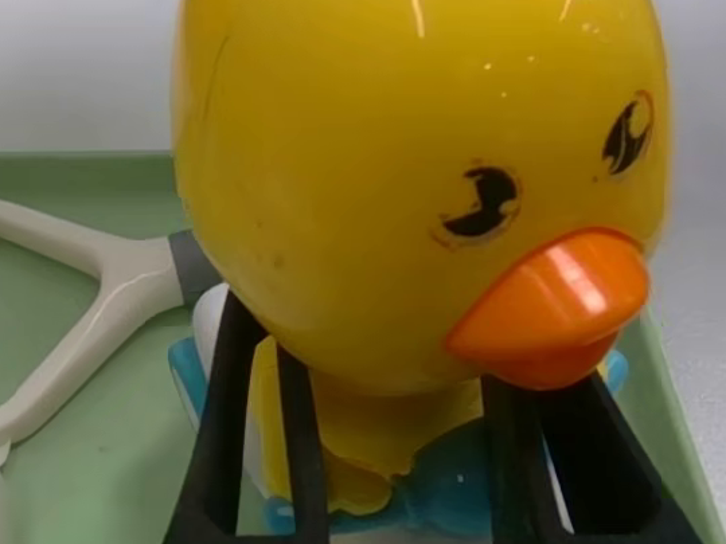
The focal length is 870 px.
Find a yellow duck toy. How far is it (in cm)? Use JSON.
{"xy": [421, 87], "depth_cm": 8.9}
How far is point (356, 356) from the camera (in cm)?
11.0
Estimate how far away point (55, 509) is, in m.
0.18
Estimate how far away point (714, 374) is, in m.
0.21
